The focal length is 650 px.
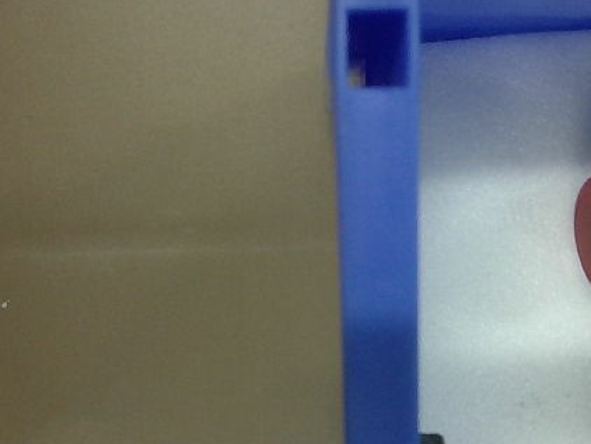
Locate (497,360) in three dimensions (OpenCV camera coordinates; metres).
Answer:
(0.078, 0.054, 0.245)

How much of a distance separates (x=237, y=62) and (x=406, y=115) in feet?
0.53

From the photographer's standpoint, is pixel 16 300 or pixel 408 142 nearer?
pixel 408 142

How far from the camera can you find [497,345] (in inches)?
9.59

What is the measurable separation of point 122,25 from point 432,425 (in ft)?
0.62

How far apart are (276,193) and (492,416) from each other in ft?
0.40

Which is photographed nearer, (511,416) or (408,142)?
(408,142)

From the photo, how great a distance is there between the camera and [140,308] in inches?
10.05

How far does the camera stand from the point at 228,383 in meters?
0.26

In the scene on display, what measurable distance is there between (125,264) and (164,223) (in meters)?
0.02

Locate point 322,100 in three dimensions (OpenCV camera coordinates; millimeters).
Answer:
(10, -45, 240)

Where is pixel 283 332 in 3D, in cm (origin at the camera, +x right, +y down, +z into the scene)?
(-0.5, 4.3, 25.3)

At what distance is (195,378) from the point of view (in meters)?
0.26

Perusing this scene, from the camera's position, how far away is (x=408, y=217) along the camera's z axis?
90mm

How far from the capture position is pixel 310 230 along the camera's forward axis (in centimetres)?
24.7

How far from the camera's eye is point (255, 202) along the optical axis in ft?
0.81

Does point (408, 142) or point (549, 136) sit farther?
point (549, 136)

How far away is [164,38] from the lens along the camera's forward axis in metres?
0.24

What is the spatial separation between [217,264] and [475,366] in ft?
0.35

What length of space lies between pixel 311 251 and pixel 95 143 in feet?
0.29

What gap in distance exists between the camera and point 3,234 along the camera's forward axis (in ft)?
0.84
